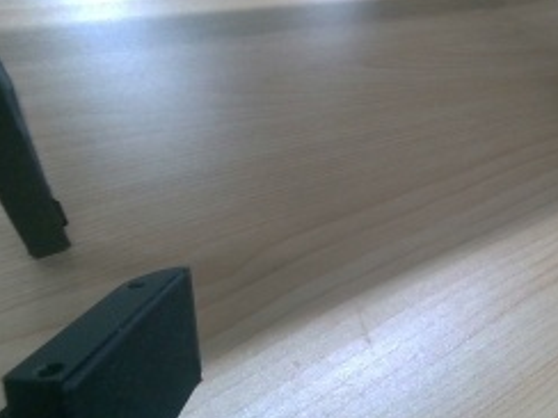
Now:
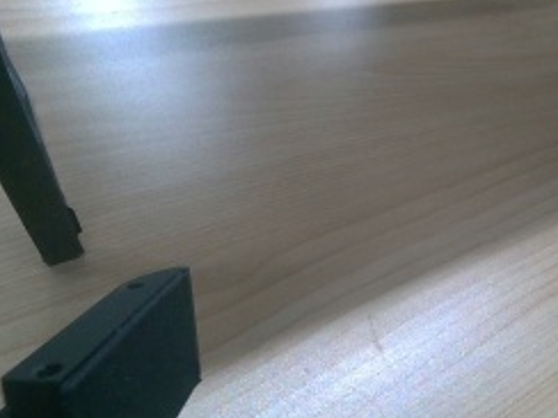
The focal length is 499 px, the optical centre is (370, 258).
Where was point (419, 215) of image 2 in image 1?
[409, 210]
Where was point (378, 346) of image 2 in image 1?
[367, 339]
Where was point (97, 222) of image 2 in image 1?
[84, 215]
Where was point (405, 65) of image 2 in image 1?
[397, 59]
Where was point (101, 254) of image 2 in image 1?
[88, 247]
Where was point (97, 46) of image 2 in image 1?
[84, 38]
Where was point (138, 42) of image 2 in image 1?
[126, 34]
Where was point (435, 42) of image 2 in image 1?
[427, 37]
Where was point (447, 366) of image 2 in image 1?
[436, 359]
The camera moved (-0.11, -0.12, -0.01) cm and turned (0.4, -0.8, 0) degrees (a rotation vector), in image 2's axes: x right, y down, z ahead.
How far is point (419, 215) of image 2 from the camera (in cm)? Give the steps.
Match in image 1: (409, 210)
Lens distortion: small
Without the rotation = (409, 210) rotated by (-0.4, 0.8, 0) degrees = (416, 213)
Shift in x = 416 - 419 = -3 px, too small to triangulate
Estimated depth ~ 21.0 cm
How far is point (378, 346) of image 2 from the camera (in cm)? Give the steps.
Match in image 1: (367, 339)
Lens distortion: small
Without the rotation = (367, 339) rotated by (-0.4, 0.8, 0) degrees = (374, 343)
Shift in x = 374 - 378 = -4 px, too small to triangulate
Estimated depth ~ 16.5 cm
